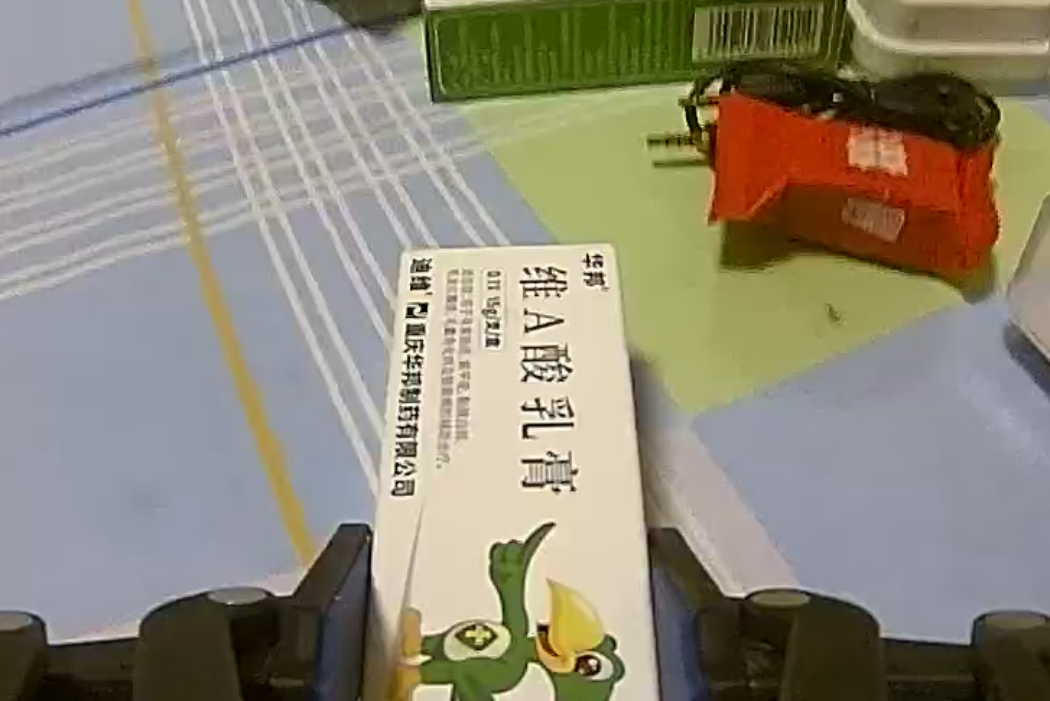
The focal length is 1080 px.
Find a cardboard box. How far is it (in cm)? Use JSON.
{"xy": [510, 674], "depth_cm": 12.8}
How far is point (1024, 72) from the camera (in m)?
0.276
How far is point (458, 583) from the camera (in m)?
0.138
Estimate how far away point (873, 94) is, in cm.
25.7
